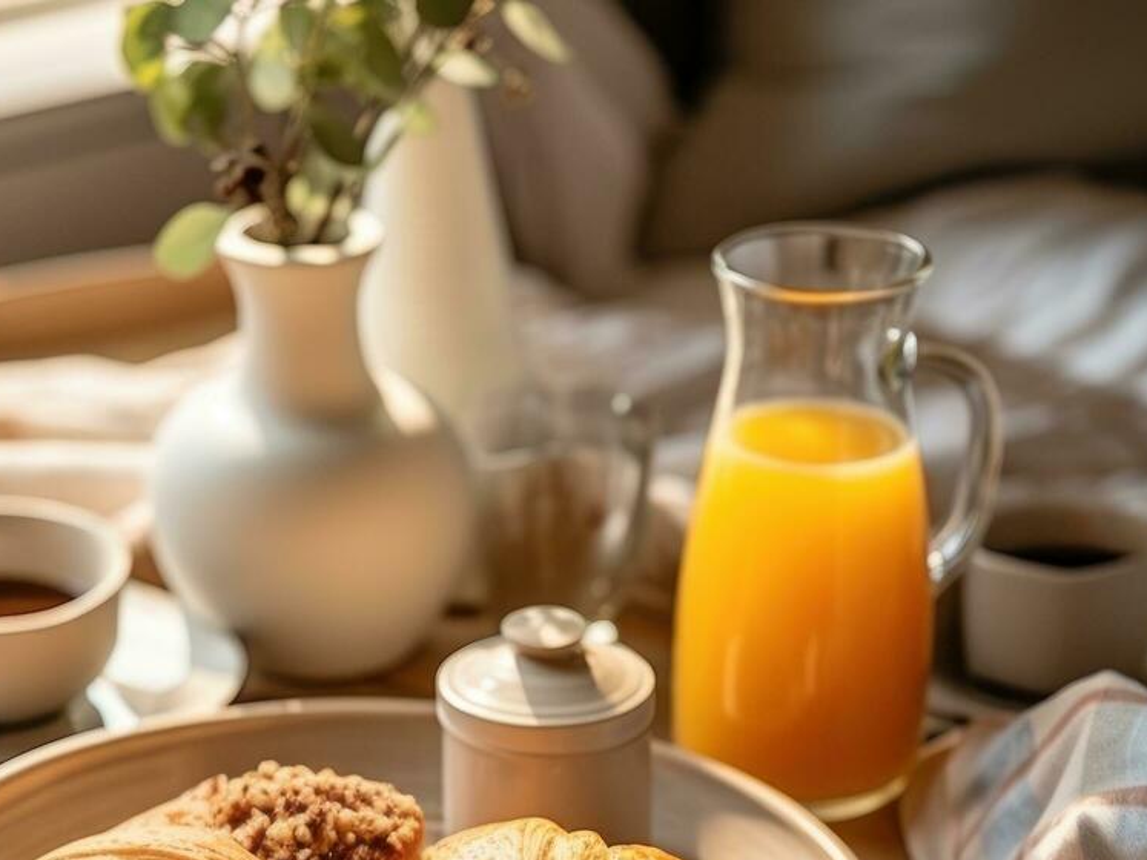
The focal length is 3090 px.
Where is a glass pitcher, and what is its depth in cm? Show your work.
Position in the image: (820, 519)
Edge pixels: (806, 800), (839, 229)
Apparent size = √((839 - 806)² + (800 - 229)²) = 572 px
Actual size ≈ 20.2 cm
Distance = focal length · actual size / apparent size = 3090 · 20.2 / 572 = 109.1 cm
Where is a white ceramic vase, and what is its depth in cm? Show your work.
Position in the image: (307, 476)
Edge pixels: (257, 209), (335, 679)
Apparent size = √((335 - 257)² + (679 - 209)²) = 476 px
Actual size ≈ 17.5 cm
Distance = focal length · actual size / apparent size = 3090 · 17.5 / 476 = 113.6 cm
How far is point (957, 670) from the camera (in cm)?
118.5
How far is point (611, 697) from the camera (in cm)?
99.4
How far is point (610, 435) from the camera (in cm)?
119.3
